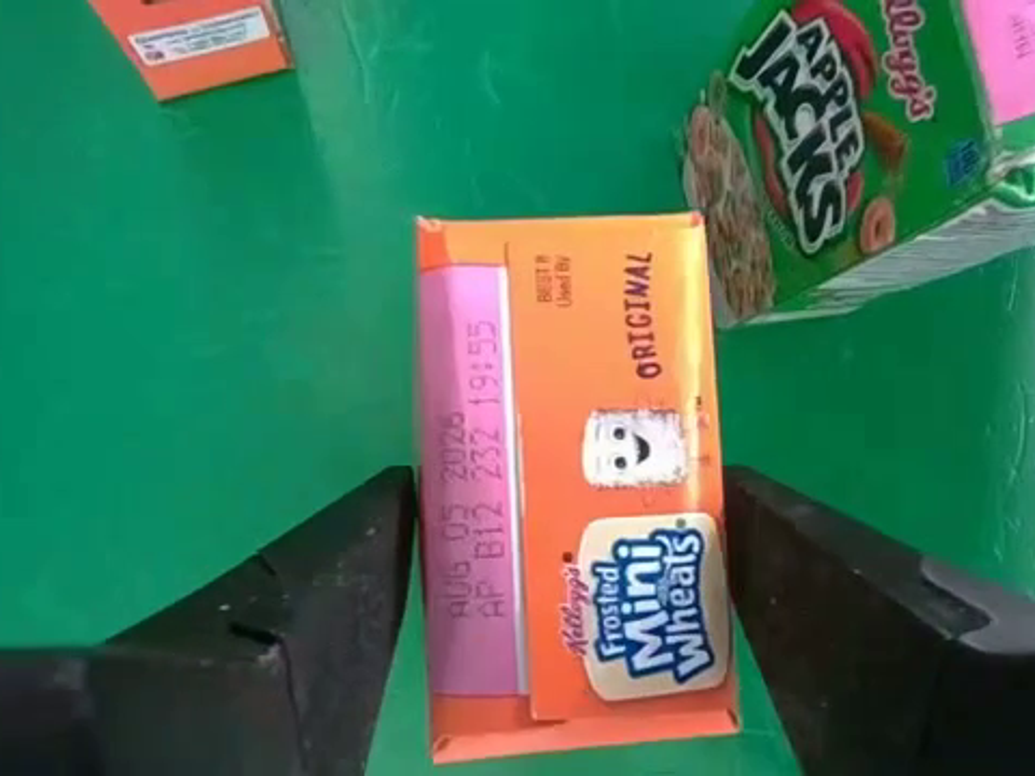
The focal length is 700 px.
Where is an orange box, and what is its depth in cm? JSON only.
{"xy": [201, 44], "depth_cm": 19.4}
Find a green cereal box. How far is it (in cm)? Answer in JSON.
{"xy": [915, 130], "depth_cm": 12.5}
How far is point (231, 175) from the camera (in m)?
0.215
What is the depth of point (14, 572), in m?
0.193
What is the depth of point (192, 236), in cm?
21.1
